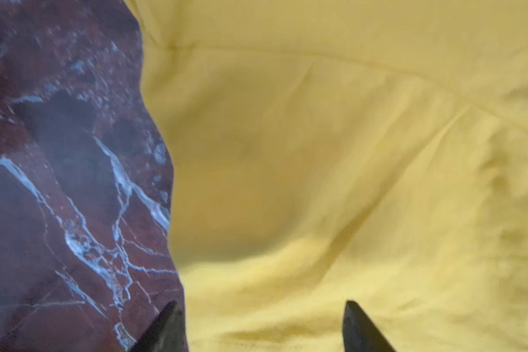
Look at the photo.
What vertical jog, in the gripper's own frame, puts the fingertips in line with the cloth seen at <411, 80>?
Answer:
6.0 cm up
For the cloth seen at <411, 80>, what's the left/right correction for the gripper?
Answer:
6.0 cm to the right
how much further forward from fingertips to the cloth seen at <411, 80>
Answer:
About 5.1 cm
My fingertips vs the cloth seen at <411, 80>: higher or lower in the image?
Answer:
Lower
